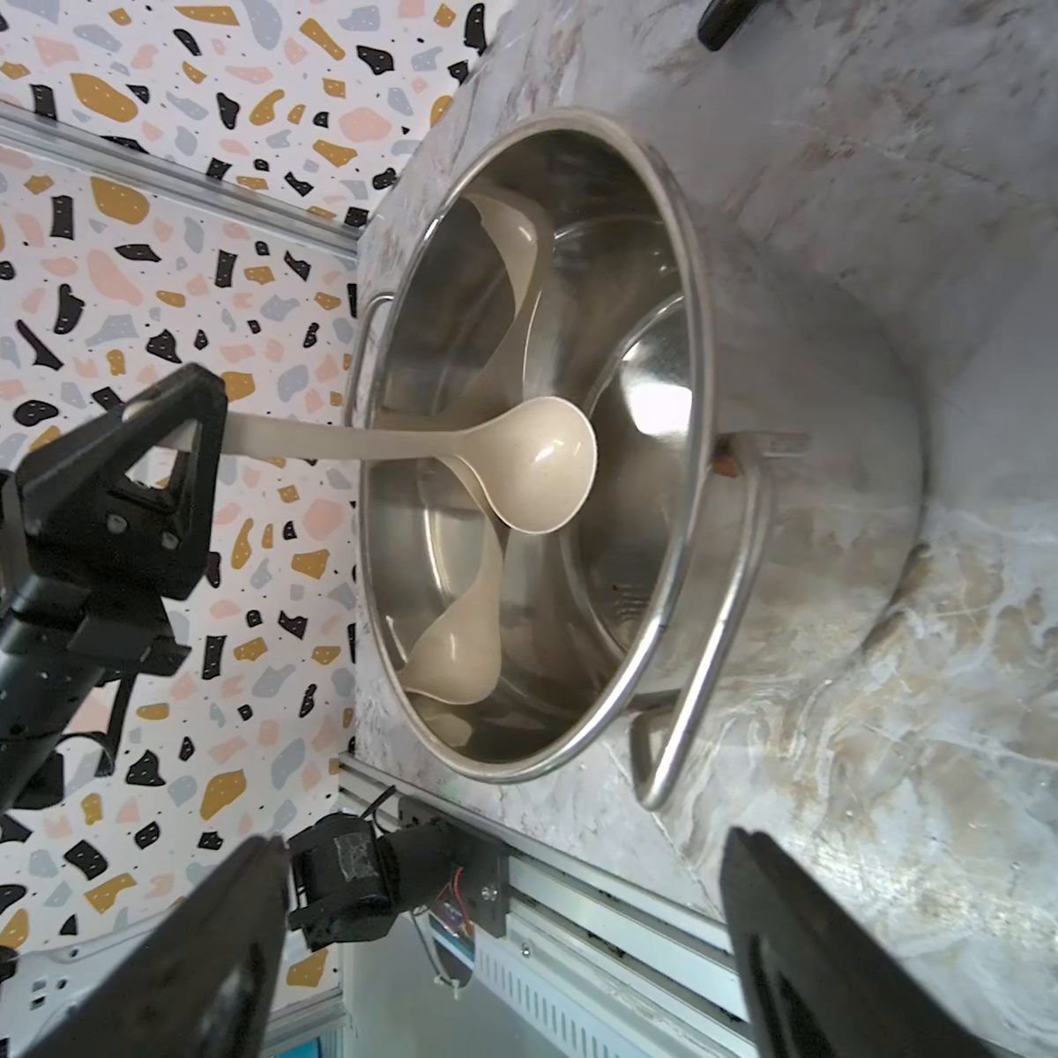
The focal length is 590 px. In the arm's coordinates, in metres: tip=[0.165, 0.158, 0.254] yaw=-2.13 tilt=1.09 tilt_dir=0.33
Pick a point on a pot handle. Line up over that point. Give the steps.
Pot handle: at (689, 714)
Where the gripper would land: (1032, 718)
Error right in the image ≈ -0.015 m
Error up in the image ≈ 0.014 m
Image right, in the arm's axes = (cos(yaw), sin(yaw)) = (cos(-2.13), sin(-2.13)) = (-0.531, -0.848)
Image up, in the arm's axes = (-sin(yaw), cos(yaw)) = (0.848, -0.531)
Move = error right × image right + error up × image up = -0.015 × (-0.531, -0.848) + 0.014 × (0.848, -0.531) = (0.020, 0.005) m
Goal = tip + move = (0.165, 0.158) + (0.020, 0.005) = (0.185, 0.163) m
Length of the move = √(0.020² + 0.005²) = 0.021 m
Lined up already (within 0.02 m)? 0.021 ≥ 0.02, so no
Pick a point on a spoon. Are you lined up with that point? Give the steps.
Spoon: at (531, 453)
Where the gripper would land: (1032, 718)
Error right in the image ≈ -0.205 m
Error up in the image ≈ 0.126 m
Image right, in the arm's axes = (cos(yaw), sin(yaw)) = (cos(-2.13), sin(-2.13)) = (-0.531, -0.848)
Image up, in the arm's axes = (-sin(yaw), cos(yaw)) = (0.848, -0.531)
Move = error right × image right + error up × image up = -0.205 × (-0.531, -0.848) + 0.126 × (0.848, -0.531) = (0.216, 0.107) m
Goal = tip + move = (0.165, 0.158) + (0.216, 0.107) = (0.381, 0.265) m
Length of the move = √(0.216² + 0.107²) = 0.241 m
Lined up (within 0.02 m)? 0.241 ≥ 0.02, so no
